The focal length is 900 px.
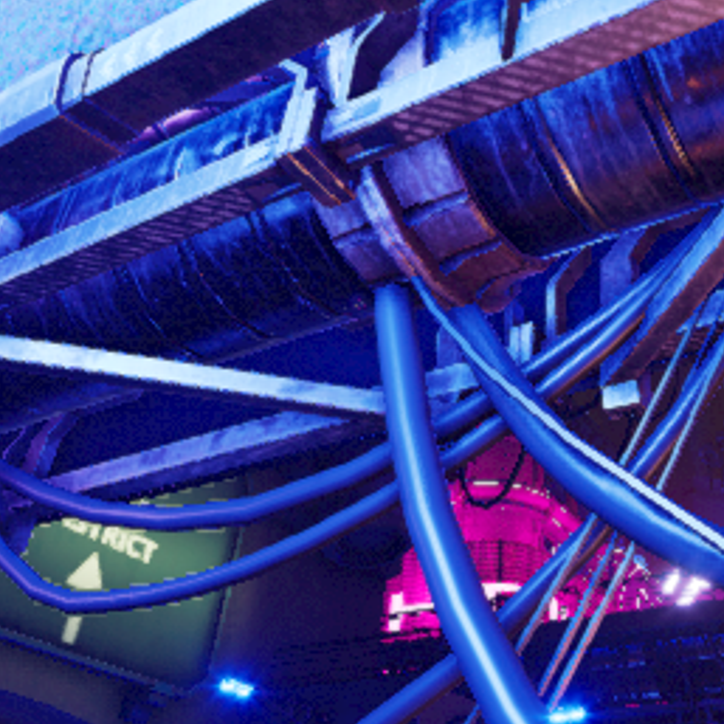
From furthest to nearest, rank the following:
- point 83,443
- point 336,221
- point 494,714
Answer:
point 83,443, point 336,221, point 494,714

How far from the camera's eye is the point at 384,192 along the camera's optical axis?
4003mm

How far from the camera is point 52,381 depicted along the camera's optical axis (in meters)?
5.88

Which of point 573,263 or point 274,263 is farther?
point 573,263

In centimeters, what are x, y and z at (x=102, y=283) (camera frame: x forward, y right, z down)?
(523, -141, -48)

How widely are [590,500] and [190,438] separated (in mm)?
4174

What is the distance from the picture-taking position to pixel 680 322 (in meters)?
4.01

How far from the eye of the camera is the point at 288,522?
84.7ft

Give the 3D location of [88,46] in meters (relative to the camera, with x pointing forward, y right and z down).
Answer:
(3.77, -1.11, -1.33)

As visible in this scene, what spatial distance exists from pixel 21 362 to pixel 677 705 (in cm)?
3322

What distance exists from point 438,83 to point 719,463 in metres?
77.5

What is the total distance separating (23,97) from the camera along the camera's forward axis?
3.48 m

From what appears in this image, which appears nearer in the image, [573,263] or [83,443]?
[573,263]

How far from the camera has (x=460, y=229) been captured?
4.10 metres

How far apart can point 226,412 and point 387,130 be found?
3.91 m

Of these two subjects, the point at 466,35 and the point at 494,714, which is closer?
the point at 494,714

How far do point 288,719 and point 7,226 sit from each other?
1772 centimetres

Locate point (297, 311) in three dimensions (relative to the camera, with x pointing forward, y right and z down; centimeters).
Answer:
(493, -32, -30)

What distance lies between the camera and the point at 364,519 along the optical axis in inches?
182

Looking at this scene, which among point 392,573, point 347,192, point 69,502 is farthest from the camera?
point 392,573

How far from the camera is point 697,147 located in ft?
11.6

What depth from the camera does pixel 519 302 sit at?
5885 mm

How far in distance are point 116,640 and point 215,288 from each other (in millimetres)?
16782
